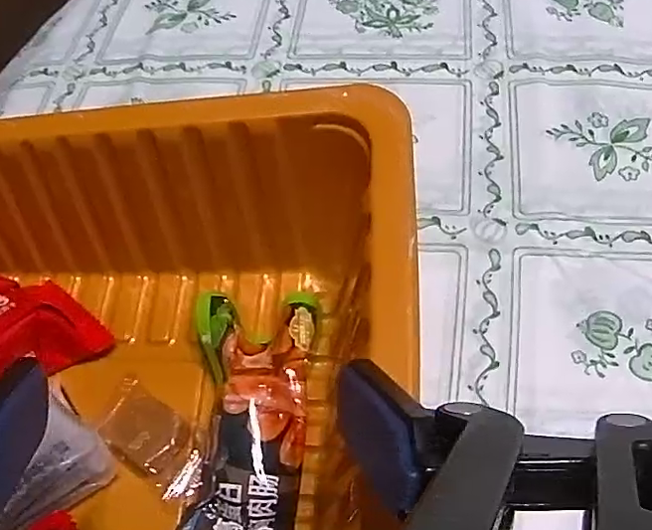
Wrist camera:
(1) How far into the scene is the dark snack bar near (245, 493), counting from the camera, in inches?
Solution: Depth: 8.2 in.
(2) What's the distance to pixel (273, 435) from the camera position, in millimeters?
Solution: Pixel (273, 435) sits about 216 mm away.
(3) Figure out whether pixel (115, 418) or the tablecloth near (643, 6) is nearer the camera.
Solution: I'd say pixel (115, 418).
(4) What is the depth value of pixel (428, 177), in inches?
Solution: 11.3 in, roughly.
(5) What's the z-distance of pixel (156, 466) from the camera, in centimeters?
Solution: Around 22.6 cm.
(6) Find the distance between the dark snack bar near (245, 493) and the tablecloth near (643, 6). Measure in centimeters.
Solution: roughly 28.2 cm
